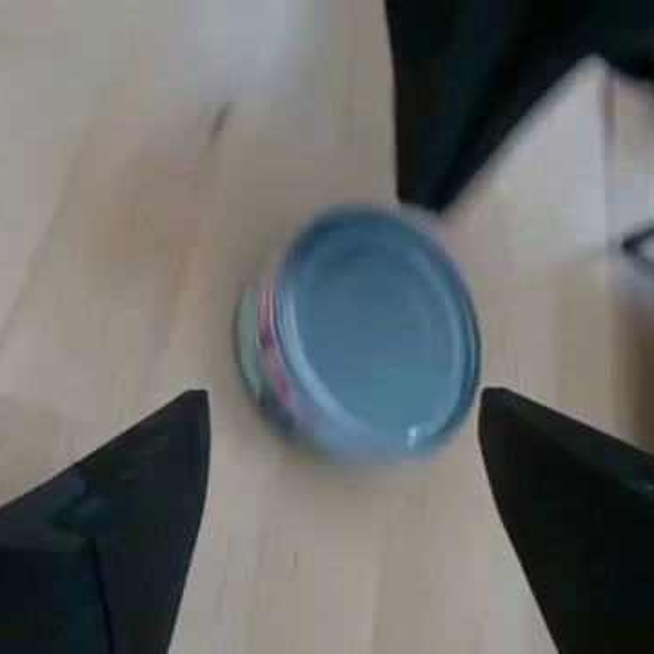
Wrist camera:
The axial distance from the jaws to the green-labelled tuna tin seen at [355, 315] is 8.4 cm.
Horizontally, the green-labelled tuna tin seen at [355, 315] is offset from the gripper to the right.
